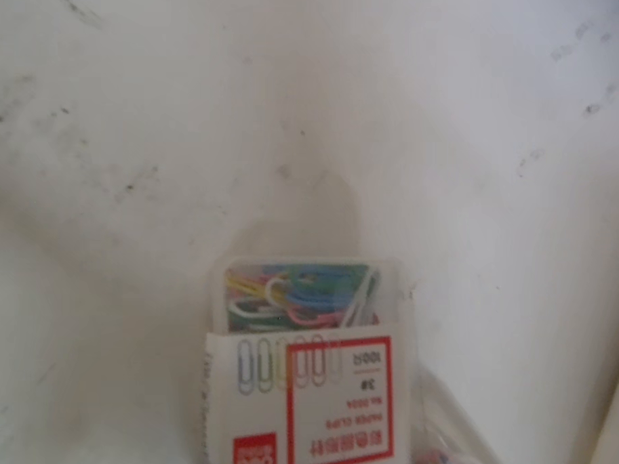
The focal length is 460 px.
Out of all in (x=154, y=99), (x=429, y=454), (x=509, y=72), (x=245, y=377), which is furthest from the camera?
(x=509, y=72)

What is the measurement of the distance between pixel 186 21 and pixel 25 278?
0.075 metres

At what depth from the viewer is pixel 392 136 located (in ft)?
0.482

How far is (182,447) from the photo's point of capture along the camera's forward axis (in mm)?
116

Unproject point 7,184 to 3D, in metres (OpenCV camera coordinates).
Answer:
(-0.072, -0.010, 0.106)

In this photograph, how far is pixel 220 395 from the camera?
9.6 centimetres

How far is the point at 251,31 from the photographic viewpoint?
13.2 cm

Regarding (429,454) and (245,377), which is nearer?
(245,377)

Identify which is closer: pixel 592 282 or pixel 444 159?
pixel 444 159

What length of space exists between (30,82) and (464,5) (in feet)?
0.454

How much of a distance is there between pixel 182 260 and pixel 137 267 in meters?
0.011

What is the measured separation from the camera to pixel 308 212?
134 millimetres

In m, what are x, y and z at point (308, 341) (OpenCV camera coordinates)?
(0.000, 0.024, 0.106)

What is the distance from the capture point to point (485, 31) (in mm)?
165

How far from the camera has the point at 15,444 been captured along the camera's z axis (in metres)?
0.103

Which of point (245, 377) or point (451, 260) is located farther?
point (451, 260)

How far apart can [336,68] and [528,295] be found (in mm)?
100

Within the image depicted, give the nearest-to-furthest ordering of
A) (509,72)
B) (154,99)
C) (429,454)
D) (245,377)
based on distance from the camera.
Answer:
(245,377)
(154,99)
(429,454)
(509,72)

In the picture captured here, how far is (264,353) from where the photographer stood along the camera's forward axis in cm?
10.1

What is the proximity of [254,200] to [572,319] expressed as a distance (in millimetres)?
127

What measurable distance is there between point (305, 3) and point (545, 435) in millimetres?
160

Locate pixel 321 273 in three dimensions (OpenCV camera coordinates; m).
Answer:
(0.003, 0.012, 0.131)

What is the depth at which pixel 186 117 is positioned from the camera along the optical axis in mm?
123
